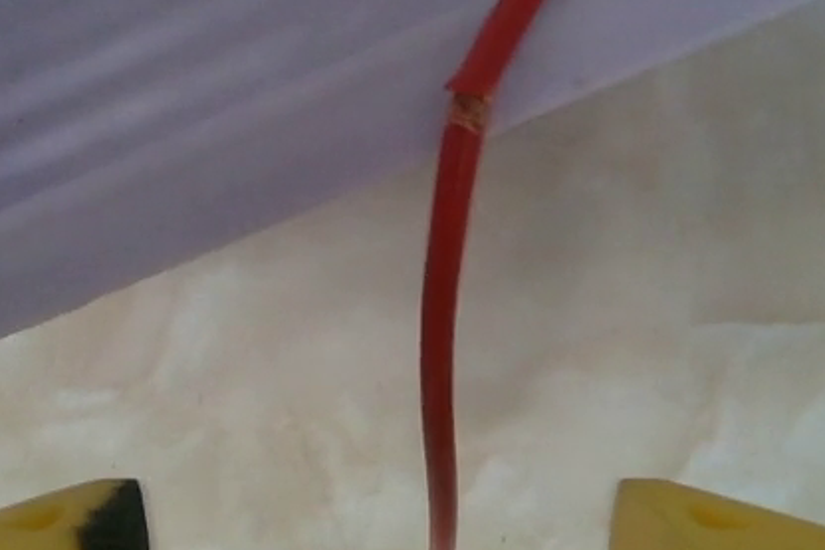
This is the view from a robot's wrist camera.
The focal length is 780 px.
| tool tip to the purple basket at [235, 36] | 9.7 cm |
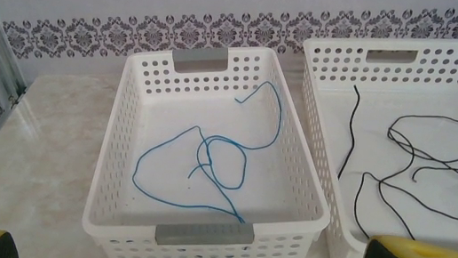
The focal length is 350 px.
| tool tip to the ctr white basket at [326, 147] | 28.8 cm |
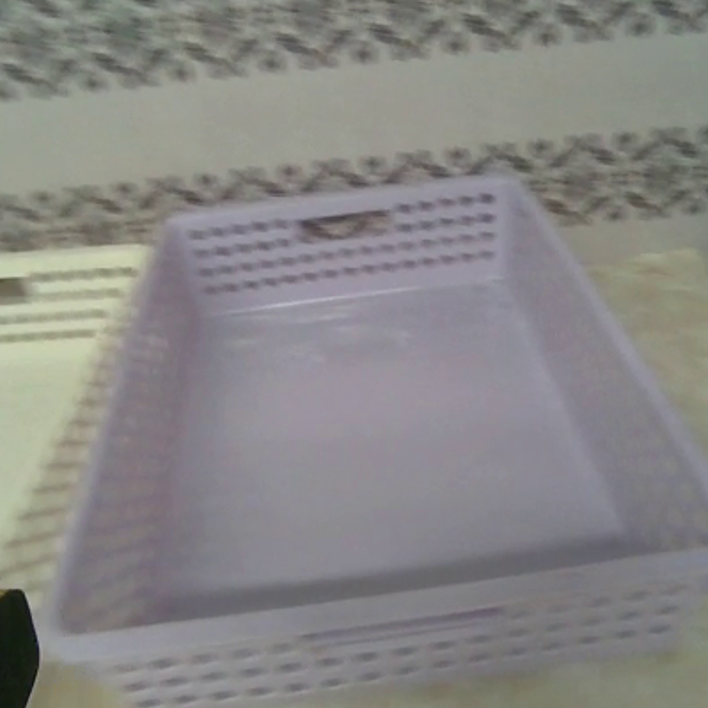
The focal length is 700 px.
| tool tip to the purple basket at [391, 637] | 17.5 cm |
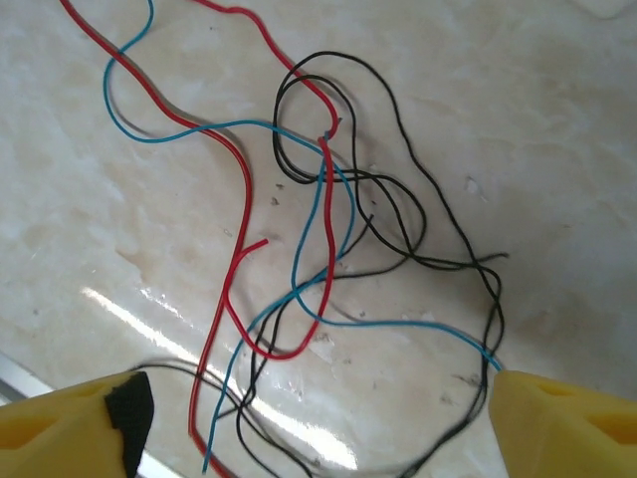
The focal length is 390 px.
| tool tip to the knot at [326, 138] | 13.6 cm |
